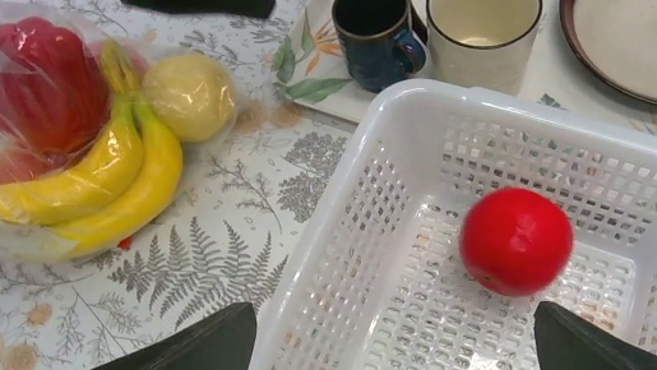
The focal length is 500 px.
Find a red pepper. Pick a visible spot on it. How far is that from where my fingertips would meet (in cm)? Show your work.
Where the fingertips would meet: pixel (392, 315), depth ~ 14.9 cm
Red pepper: pixel (49, 95), depth ~ 35.8 cm
Ahead = object depth - fingertip depth = 35.8 - 14.9 = 20.9 cm
Right of the fingertips ~ -25.0 cm
Down from the fingertips ~ -13.1 cm
Straight-line distance = sqrt(ahead**2 + right**2 + down**2) = sqrt(20.9**2 + (-25.0)**2 + (-13.1)**2) = 35.1 cm
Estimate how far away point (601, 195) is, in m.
0.365
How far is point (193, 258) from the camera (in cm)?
43.1
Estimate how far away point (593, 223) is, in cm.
39.0
